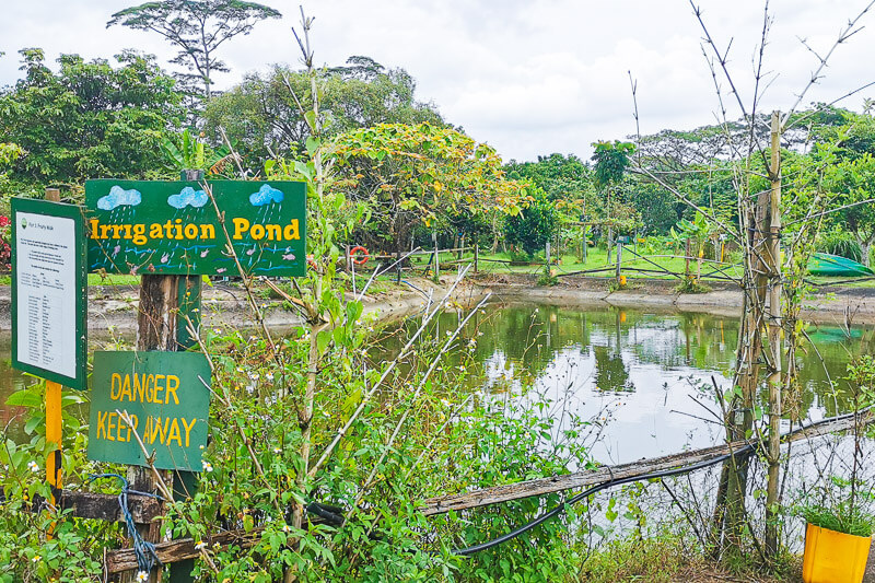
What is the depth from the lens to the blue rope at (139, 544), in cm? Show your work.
Edge pixels: (94, 474), (148, 574)
Actual span across the line of sight ≈ 29.6 cm
Apparent span = √((148 − 94)² + (574 − 474)²) = 114 px
Focal length ≈ 760 px
Depth = focal length × actual span ÷ apparent span = 760 × 29.6 ÷ 114 = 197.3 cm
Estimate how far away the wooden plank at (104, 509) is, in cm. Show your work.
Edge pixels: (32, 500), (160, 511)
Actual span across the line of sight ≈ 34.8 cm
Apparent span = √((160 − 32)² + (511 − 500)²) = 128 px
Depth = focal length × actual span ÷ apparent span = 760 × 34.8 ÷ 128 = 206.6 cm
